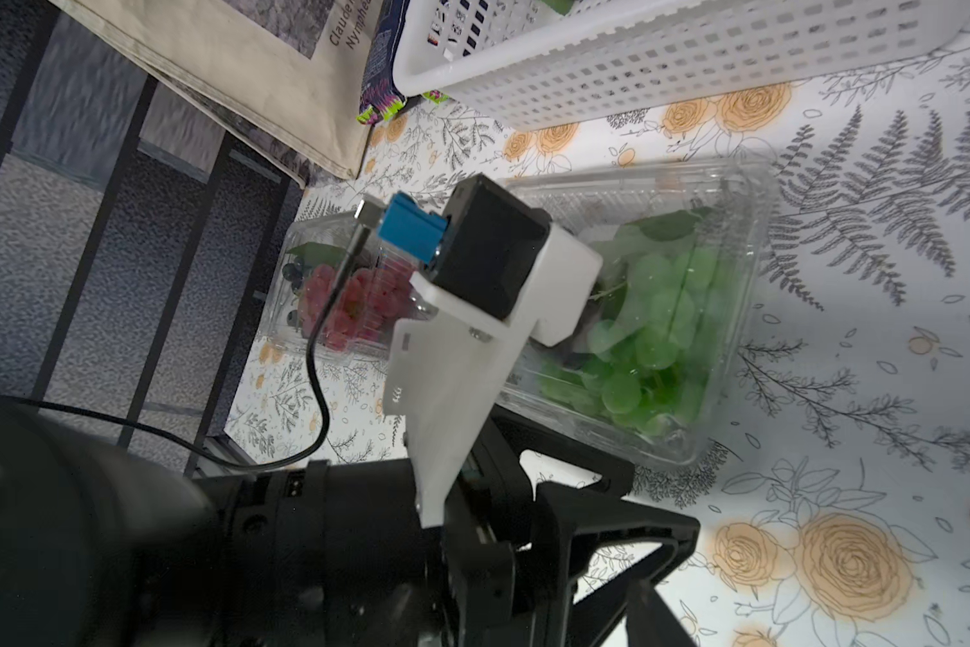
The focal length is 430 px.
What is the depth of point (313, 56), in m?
0.511
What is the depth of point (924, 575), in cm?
16.9
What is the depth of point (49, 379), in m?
0.523
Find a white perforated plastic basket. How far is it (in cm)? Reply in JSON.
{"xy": [675, 35], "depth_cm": 22.0}
